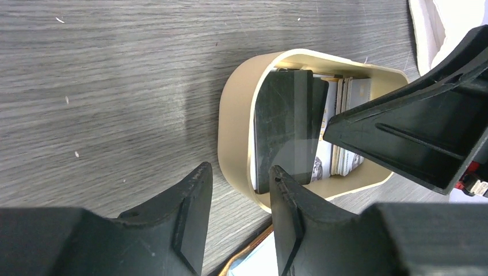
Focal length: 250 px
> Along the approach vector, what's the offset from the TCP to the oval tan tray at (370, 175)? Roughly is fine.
Around 4 cm forward.
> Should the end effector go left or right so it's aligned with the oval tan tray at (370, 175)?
From what I can see, right.
